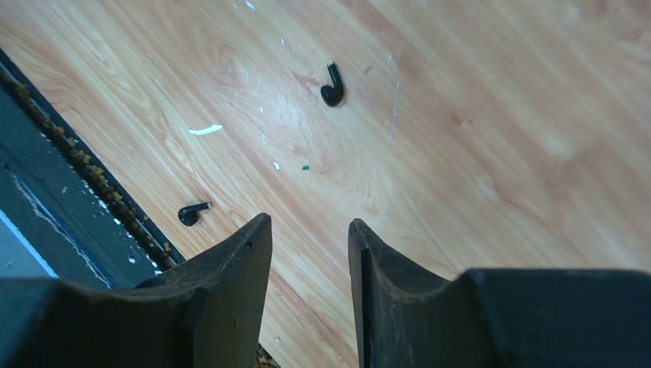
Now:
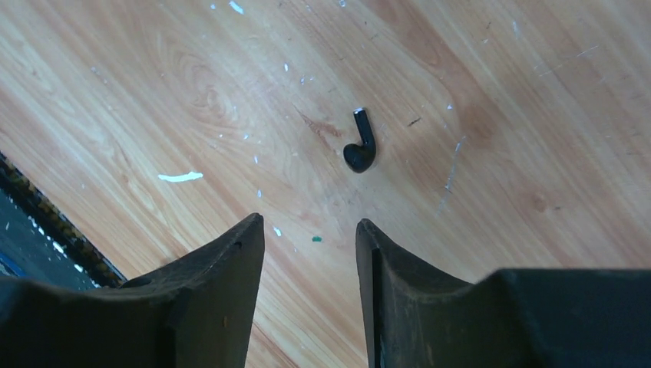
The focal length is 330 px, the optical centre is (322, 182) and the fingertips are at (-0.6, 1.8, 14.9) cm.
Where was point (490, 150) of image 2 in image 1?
[419, 84]
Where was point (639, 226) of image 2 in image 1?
[524, 128]
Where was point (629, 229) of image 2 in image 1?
[518, 131]
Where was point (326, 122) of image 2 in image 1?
[310, 76]
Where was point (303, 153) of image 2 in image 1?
[294, 100]
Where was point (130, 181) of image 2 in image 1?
[167, 138]
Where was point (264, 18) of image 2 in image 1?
[268, 10]
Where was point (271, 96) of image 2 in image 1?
[272, 62]
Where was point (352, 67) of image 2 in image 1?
[325, 36]
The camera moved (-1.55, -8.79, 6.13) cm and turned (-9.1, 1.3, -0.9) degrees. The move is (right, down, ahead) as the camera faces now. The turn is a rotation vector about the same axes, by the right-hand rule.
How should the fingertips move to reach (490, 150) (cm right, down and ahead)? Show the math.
In image 1: (419, 84)
Lens distortion: small
With the camera's turn undone = (419, 84) rotated by (9.1, -1.3, 0.9) degrees = (419, 26)
Disparity in y = 26 − 150 = -124 px
Pixels from centre = 26 − 182 = -156 px
Depth = (focal length × move down − pixels from centre × move ahead) ÷ disparity = (330 × (-8.79) − (-156) × 6.13) ÷ (-124) = (-2900.7 − (-956.28)) ÷ (-124) = -1944.42 ÷ (-124) = 15.7 cm
Right of the camera = (x − centre x) × depth ÷ focal length = (490 − 322) × 15.7 ÷ 330 = 8.0 cm
Down from the camera = (y − centre y) × depth ÷ focal length = (150 − 182) × 15.7 ÷ 330 = -1.5 cm
From the fingertips = (right, down, depth) − fingertips = (8.0, -1.5, 15.7) − (-0.6, 1.8, 14.9) = (8.6, -3.3, 0.8) cm
If I closed now, would that point be between the fingertips? no
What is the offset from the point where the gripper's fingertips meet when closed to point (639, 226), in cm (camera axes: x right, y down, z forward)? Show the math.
In image 1: (524, 128)
Lens distortion: small
With the camera's turn undone = (524, 128) rotated by (9.1, -1.3, 0.9) degrees = (523, 77)
Disparity in y = 77 − 226 = -149 px
Pixels from centre = 77 − 182 = -105 px
Depth = (focal length × move down − pixels from centre × move ahead) ÷ disparity = (330 × (-8.79) − (-105) × 6.13) ÷ (-149) = (-2900.7 − (-643.65)) ÷ (-149) = -2257.05 ÷ (-149) = 15.1 cm
Right of the camera ≈ 14.7 cm
Down from the camera ≈ 2.1 cm
From the fingertips = (right, down, depth) − fingertips = (14.7, 2.1, 15.1) − (-0.6, 1.8, 14.9) = (15.3, 0.3, 0.2) cm
If I closed now, would that point be between the fingertips? no
